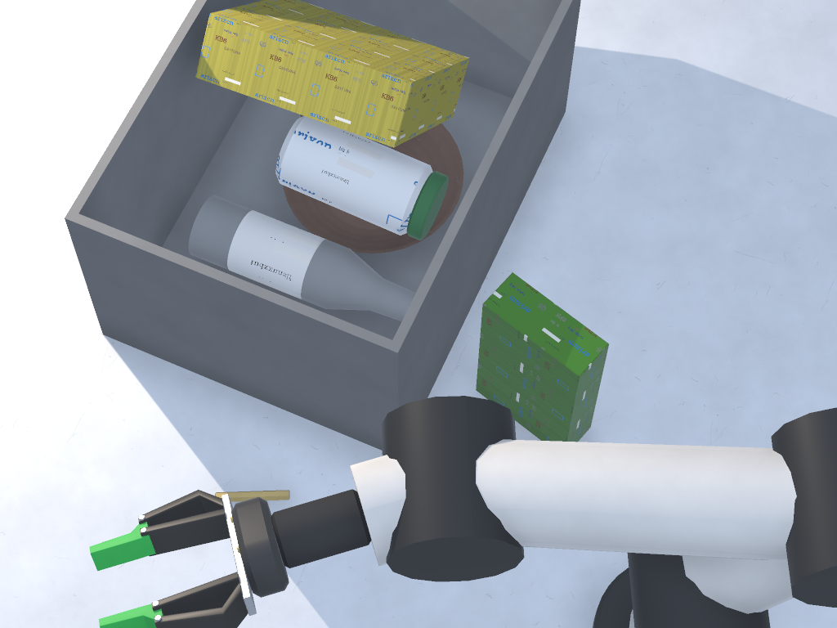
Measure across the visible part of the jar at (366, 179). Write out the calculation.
Actual span ≈ 15.1 cm
Endpoints: (283, 144), (438, 210)
Apparent span = √((438 - 283)² + (210 - 144)²) = 168 px
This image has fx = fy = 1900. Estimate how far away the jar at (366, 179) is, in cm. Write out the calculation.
Distance from the camera = focal length · actual span / apparent span = 1900 · 15.1 / 168 = 170.8 cm
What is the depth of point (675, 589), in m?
1.43
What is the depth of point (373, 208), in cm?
169.9
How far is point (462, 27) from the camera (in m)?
1.80
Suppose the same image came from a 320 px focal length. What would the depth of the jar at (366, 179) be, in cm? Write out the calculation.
Distance from the camera = focal length · actual span / apparent span = 320 · 15.1 / 168 = 28.8 cm
